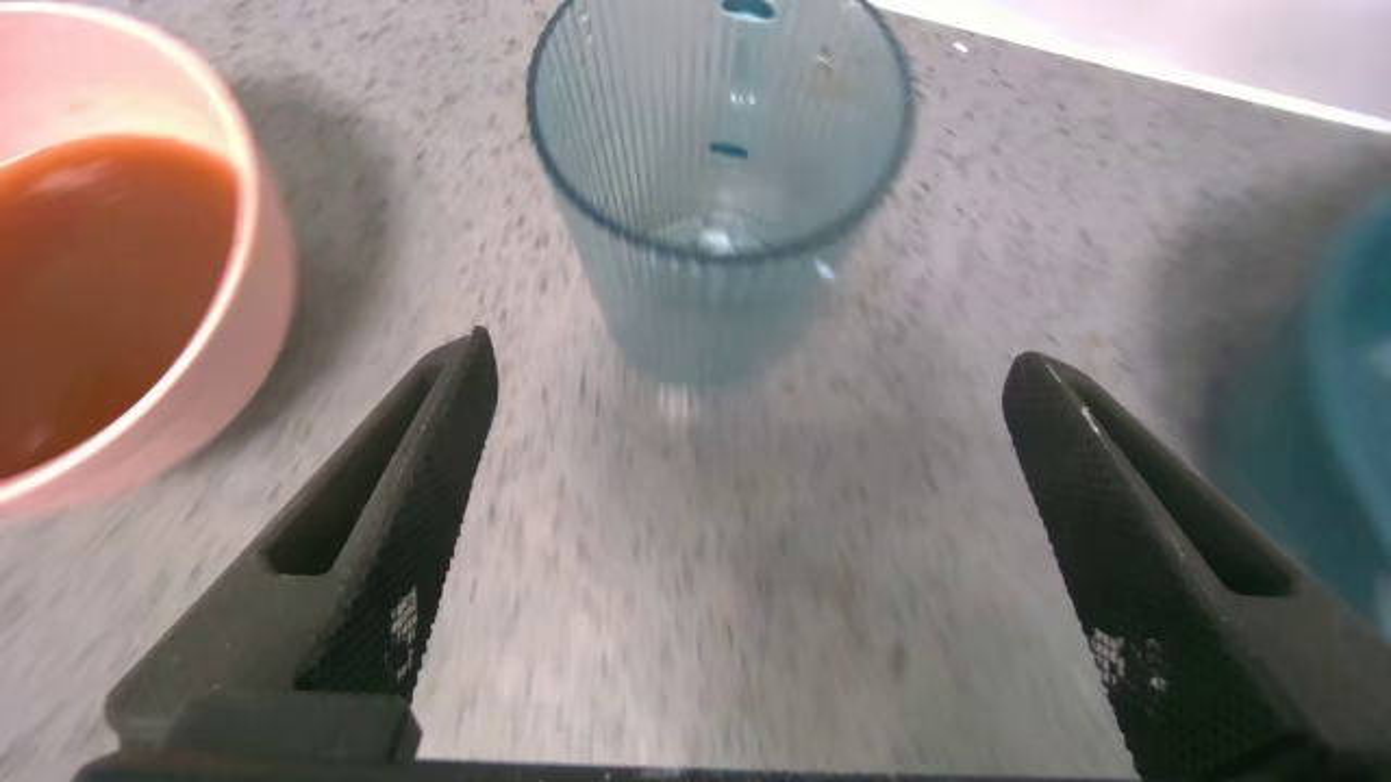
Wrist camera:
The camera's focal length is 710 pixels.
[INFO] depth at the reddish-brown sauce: 227 mm
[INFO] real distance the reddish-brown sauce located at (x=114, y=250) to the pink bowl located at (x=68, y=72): 53 mm
